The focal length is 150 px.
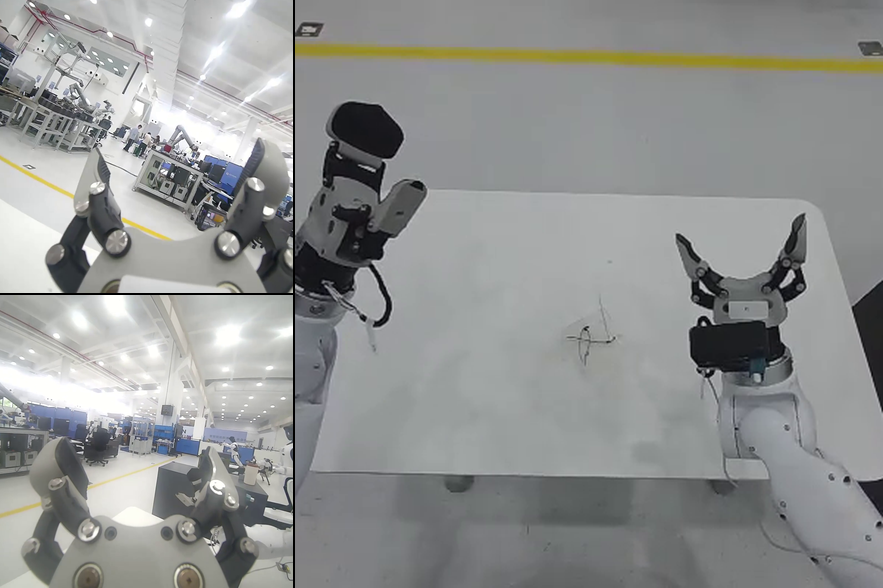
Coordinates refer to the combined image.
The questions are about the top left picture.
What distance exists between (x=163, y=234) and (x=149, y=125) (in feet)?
15.397

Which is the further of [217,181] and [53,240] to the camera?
[217,181]

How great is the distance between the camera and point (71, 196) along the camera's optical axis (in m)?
2.129

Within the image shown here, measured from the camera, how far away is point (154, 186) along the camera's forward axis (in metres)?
3.506

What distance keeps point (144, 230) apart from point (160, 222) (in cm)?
51.5

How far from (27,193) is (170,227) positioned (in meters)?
2.006

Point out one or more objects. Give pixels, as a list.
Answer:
- blue cabinet panel (232, 173)

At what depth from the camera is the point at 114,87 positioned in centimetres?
631.5

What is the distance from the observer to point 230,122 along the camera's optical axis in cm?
606.2

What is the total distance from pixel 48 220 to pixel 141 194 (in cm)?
207.9

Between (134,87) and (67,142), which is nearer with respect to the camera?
(67,142)

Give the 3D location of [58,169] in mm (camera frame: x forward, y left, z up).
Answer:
(2758, 1465, -387)

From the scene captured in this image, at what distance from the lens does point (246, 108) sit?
5.132 meters

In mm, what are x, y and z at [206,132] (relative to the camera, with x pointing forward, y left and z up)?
(6228, -2662, 631)

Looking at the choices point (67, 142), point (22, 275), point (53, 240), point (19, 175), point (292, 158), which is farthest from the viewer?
point (292, 158)

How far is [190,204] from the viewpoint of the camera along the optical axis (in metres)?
3.527

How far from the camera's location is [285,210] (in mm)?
3582

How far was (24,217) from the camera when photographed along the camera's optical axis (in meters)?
0.551
